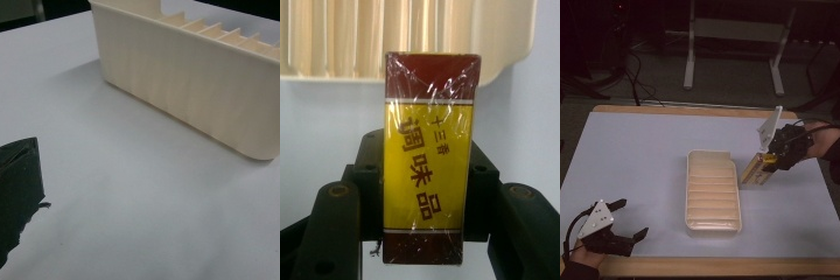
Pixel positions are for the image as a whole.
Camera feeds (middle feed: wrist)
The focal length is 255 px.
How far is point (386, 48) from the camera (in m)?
0.279
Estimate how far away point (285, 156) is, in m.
0.286
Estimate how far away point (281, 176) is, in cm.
28.8
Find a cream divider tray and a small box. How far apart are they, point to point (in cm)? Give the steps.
Cream divider tray: at (376, 40), depth ≈ 27.7 cm
Small box: at (428, 158), depth ≈ 7.6 cm
Difference across the image ≈ 11.7 cm
Depth difference = 27.7 − 7.6 = 20.1 cm
Total distance = √(difference across the image² + depth difference²) = √(11.7² + 20.1²) = 23.3 cm
